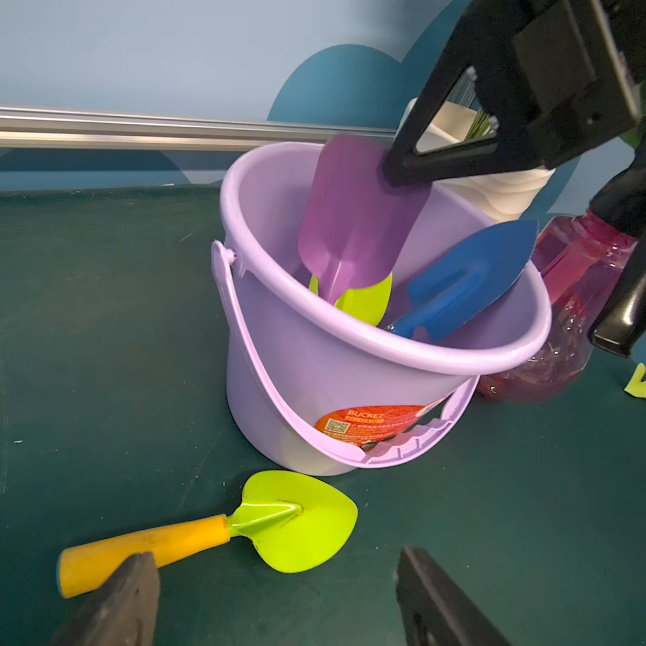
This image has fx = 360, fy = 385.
**Question:** To grab the pink spray bottle at (574,281), do I steer left or right?
**Answer:** right

**Question:** how far the lilac bucket at (283,380) from gripper fingers
[metres] Leave out the unit.
**Answer:** 0.113

